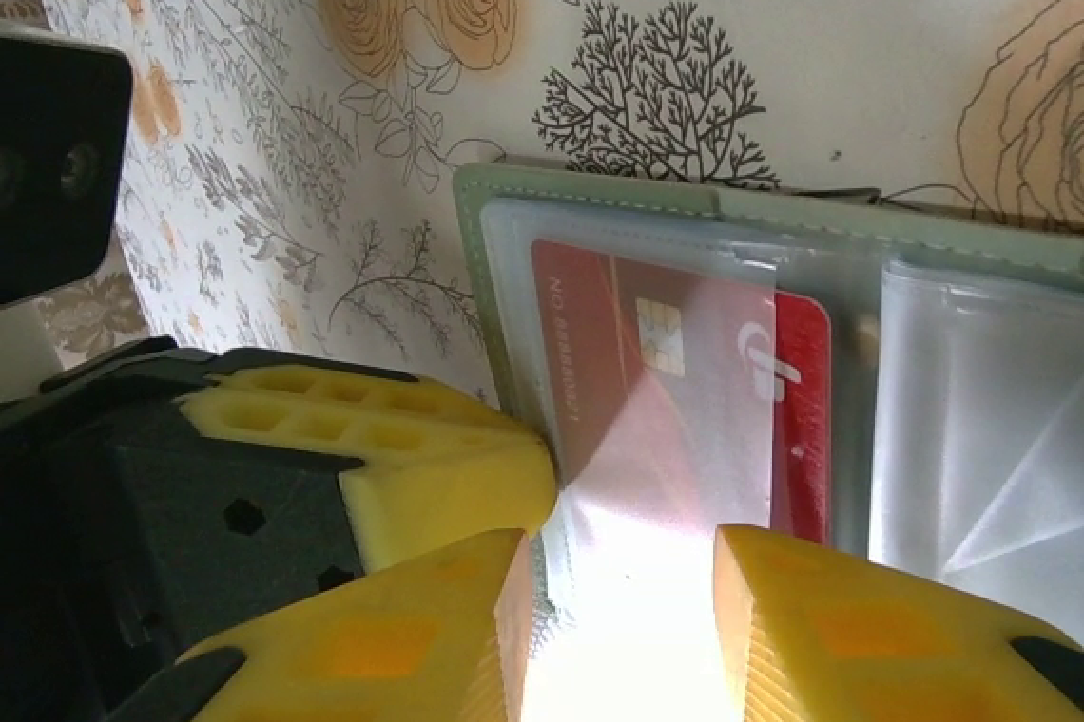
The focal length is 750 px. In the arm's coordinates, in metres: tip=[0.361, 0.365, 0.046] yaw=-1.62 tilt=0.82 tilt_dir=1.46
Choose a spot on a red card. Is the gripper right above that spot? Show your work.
Red card: at (638, 327)
Going straight down, the gripper lands at: (727, 488)
Offset right in the picture: about -0.017 m
Offset up in the picture: about 0.019 m
Picture right, in the arm's axes = (cos(yaw), sin(yaw)) = (cos(-1.62), sin(-1.62)) = (-0.049, -0.999)
Picture up, in the arm's axes = (-sin(yaw), cos(yaw)) = (0.999, -0.049)
Move = offset right * picture right + offset up * picture up = -0.017 * (-0.049, -0.999) + 0.019 * (0.999, -0.049) = (0.020, 0.016) m
New position = tip + move = (0.361, 0.365) + (0.020, 0.016) = (0.381, 0.381) m
Distance to move = sqrt(0.020^2 + 0.016^2) = 0.026 m
Lined up (within 0.02 m)? 0.026 >= 0.02, so no
